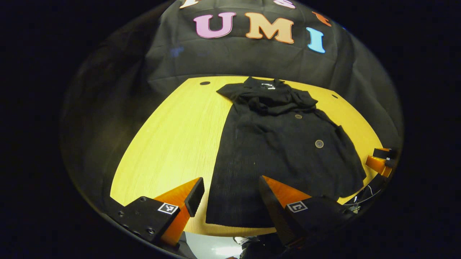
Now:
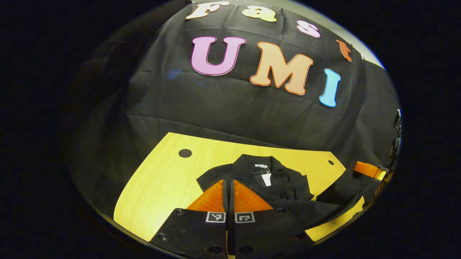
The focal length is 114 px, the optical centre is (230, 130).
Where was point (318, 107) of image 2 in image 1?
[309, 52]
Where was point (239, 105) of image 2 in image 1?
[242, 53]
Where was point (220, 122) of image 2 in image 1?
[229, 68]
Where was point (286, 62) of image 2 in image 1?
[271, 23]
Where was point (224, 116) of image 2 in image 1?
[232, 63]
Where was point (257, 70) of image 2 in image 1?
[249, 29]
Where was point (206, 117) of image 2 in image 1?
[218, 66]
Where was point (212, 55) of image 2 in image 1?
[212, 26]
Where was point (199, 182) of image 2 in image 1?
[219, 92]
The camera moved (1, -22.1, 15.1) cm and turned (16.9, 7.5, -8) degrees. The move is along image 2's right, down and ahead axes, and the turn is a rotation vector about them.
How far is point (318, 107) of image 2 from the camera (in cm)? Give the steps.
Same point in image 1: (309, 52)
Lens distortion: too large to triangulate
Depth by eye: about 53.9 cm
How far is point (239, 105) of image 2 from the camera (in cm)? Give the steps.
Same point in image 1: (242, 53)
Lens distortion: too large to triangulate
Depth by eye: about 59.3 cm
